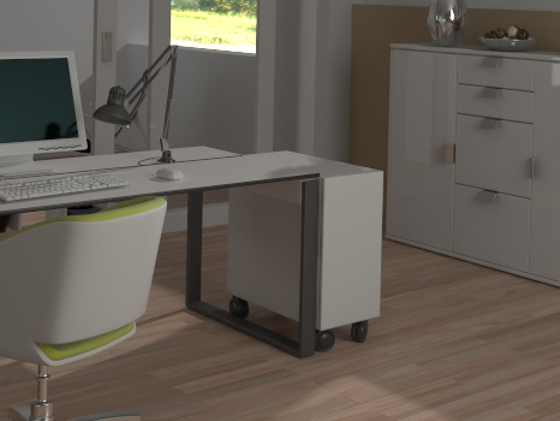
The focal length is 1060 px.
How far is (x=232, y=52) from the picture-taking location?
6188 millimetres

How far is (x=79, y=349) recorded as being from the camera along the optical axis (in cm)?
288

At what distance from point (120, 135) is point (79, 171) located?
190cm

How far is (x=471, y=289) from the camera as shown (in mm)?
5064

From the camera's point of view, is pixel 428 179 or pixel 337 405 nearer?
pixel 337 405

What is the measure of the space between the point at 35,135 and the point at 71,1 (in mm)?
4849

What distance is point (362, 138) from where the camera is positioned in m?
6.63

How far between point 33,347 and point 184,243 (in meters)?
3.07

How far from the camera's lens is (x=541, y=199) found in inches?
200

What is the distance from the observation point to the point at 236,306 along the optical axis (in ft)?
14.9

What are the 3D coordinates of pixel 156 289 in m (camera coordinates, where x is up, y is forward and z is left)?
(-0.35, 5.02, 0.56)

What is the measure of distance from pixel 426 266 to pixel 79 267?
9.87ft

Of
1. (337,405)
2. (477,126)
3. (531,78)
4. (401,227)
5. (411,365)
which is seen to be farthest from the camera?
(401,227)

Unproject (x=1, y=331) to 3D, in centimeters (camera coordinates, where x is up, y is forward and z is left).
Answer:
(-30, 286, 71)

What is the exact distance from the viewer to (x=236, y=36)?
6182 millimetres

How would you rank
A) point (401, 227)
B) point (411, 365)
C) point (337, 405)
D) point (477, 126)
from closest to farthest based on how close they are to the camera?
point (337, 405) < point (411, 365) < point (477, 126) < point (401, 227)

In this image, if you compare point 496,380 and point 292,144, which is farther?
point 292,144

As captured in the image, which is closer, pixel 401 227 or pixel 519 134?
pixel 519 134

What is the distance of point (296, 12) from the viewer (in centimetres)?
648

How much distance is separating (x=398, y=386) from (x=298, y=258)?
2.09ft

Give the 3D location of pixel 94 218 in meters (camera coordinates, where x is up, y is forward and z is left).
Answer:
(-0.01, 2.70, 0.46)

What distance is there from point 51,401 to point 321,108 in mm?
3833

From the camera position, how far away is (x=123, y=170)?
13.1 feet
